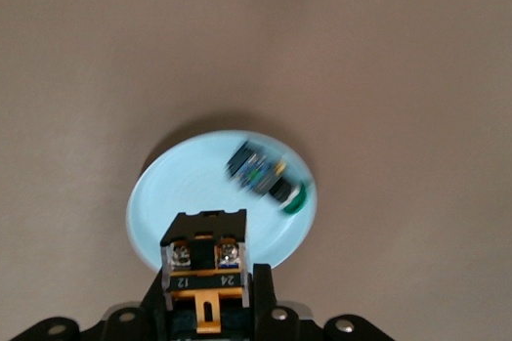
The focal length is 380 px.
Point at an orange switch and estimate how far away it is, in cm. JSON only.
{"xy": [205, 267], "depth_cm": 13.1}
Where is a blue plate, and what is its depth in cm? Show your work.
Location: (153, 207)
Edge pixels: (129, 199), (317, 201)
Span in pixels = √((317 − 129)² + (201 − 199)²) = 188 px
Real span ≈ 18.4 cm
Depth = focal length × real span ÷ span in pixels = 380 × 18.4 ÷ 188 = 37.2 cm
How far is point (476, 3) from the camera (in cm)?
33.2
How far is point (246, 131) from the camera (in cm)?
35.4
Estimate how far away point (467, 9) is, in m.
0.334
